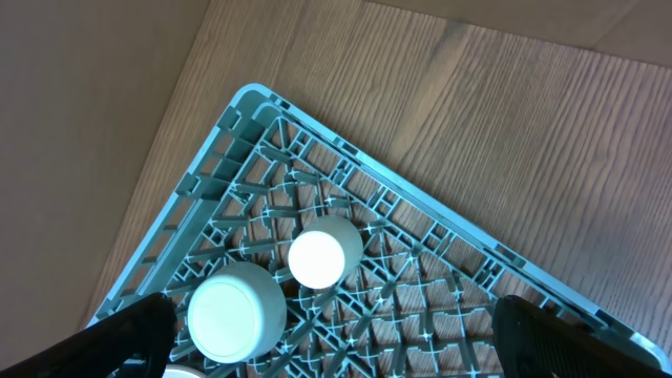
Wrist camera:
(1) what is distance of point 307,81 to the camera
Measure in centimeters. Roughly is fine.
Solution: ~49 cm.
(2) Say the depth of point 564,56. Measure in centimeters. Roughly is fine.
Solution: ~41 cm.
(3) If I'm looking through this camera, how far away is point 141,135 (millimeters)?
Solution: ~529 mm.
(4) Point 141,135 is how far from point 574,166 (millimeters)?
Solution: ~600 mm.
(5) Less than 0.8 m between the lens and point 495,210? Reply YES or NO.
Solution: YES.
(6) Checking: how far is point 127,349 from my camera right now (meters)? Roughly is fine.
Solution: ~0.07 m.
